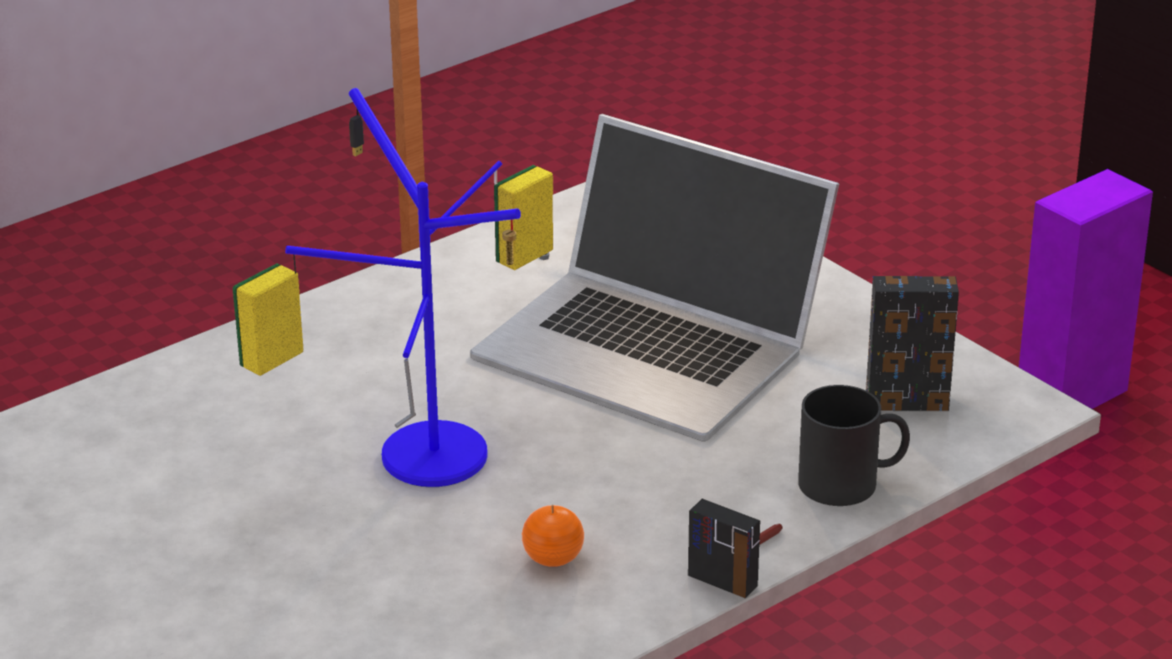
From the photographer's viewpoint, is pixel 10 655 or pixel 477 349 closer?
pixel 10 655

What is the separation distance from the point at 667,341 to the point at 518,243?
347mm

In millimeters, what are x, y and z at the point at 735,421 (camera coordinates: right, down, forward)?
(181, 111, 3101)

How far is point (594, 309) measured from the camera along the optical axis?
129.80 inches

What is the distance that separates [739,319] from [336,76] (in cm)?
265.2

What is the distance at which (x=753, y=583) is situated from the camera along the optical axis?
281.3 centimetres

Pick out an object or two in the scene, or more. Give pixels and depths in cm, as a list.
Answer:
- sponge [532,219]: 296.2 cm
- box [723,548]: 279.0 cm

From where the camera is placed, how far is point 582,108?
5766 millimetres

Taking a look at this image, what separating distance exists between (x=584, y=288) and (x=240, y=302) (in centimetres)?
62.4

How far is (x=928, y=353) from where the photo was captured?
10.076ft

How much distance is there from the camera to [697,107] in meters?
5.77

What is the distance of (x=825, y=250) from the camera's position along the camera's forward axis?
17.136ft

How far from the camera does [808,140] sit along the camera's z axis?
5626 millimetres

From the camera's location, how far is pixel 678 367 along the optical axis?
3178 millimetres

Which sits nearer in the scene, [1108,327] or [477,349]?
[477,349]

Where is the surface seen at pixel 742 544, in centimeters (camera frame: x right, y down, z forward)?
(17.0, 23.2, 277.0)

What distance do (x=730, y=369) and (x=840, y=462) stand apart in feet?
0.97

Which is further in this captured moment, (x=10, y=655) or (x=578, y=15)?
(x=578, y=15)
